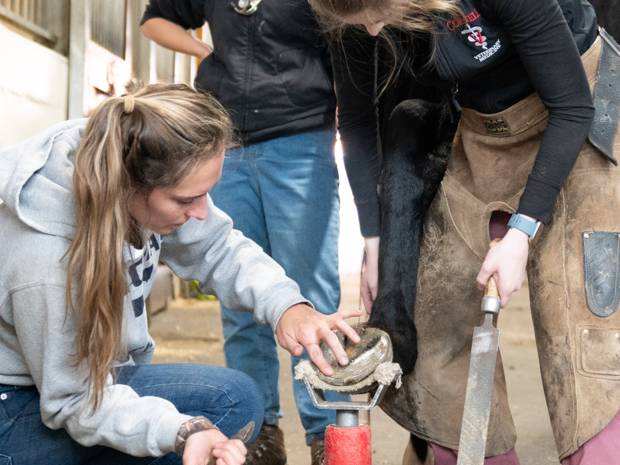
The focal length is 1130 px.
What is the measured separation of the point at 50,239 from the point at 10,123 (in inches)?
83.1

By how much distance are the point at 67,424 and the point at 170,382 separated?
238 mm

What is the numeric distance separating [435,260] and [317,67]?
81cm

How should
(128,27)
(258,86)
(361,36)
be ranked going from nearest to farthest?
(361,36) → (258,86) → (128,27)

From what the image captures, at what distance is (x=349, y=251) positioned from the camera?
11920mm

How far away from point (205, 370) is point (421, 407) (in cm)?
38

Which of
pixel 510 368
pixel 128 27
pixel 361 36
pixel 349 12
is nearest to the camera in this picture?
pixel 349 12

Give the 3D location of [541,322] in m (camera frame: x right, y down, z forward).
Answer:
(0.36, 0.14, 1.77)

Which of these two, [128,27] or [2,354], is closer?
[2,354]

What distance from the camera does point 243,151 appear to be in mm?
2617

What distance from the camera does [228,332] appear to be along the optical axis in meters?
2.70

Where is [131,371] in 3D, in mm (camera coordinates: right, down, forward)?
(-293, 228, 1879)

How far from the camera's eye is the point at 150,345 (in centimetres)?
199

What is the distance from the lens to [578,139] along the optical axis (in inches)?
64.7

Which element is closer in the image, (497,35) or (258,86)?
(497,35)

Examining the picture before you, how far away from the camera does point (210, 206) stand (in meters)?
1.89

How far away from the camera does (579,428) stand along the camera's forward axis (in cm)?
166

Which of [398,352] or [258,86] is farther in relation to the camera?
[258,86]

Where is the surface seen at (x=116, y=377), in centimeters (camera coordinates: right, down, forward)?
(-30, 23, 180)

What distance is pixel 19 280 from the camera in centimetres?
162

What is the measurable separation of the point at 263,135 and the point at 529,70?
104cm

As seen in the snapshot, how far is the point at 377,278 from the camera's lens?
1.98 metres

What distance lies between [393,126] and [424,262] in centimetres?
25
